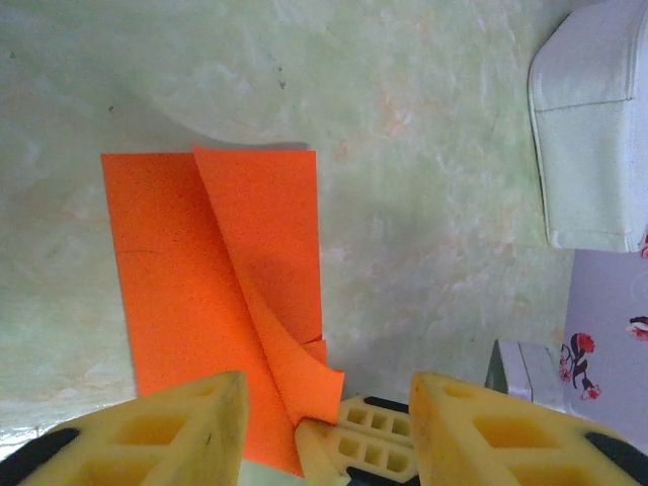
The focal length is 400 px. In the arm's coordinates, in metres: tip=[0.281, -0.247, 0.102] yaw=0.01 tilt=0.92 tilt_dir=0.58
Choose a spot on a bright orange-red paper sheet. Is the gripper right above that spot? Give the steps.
Bright orange-red paper sheet: pixel (215, 227)
Where the gripper would land: (164, 306)
Gap right in the image ≈ 0.021 m
Gap up in the image ≈ 0.032 m
Image right, in the arm's axes = (cos(yaw), sin(yaw)) = (cos(0.01), sin(0.01)) = (1.000, 0.010)
Image up, in the arm's axes = (-sin(yaw), cos(yaw)) = (-0.010, 1.000)
Move = gap right × image right + gap up × image up = 0.021 × (1.000, 0.010) + 0.032 × (-0.010, 1.000) = (0.021, 0.032) m
New position = tip + move = (0.281, -0.247) + (0.021, 0.032) = (0.302, -0.215) m
Length of the move = √(0.021² + 0.032²) = 0.038 m
Lined up (within 0.02 m)? 0.038 ≥ 0.02, so no
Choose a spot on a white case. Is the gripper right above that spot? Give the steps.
White case: pixel (588, 90)
Where the gripper would land: (164, 306)
Gap right in the image ≈ 0.387 m
Gap up in the image ≈ 0.159 m
Image right, in the arm's axes = (cos(yaw), sin(yaw)) = (cos(0.01), sin(0.01)) = (1.000, 0.010)
Image up, in the arm's axes = (-sin(yaw), cos(yaw)) = (-0.010, 1.000)
Move = gap right × image right + gap up × image up = 0.387 × (1.000, 0.010) + 0.159 × (-0.010, 1.000) = (0.385, 0.163) m
New position = tip + move = (0.281, -0.247) + (0.385, 0.163) = (0.666, -0.084) m
Length of the move = √(0.385² + 0.163²) = 0.418 m
Lined up (within 0.02 m)? 0.418 ≥ 0.02, so no
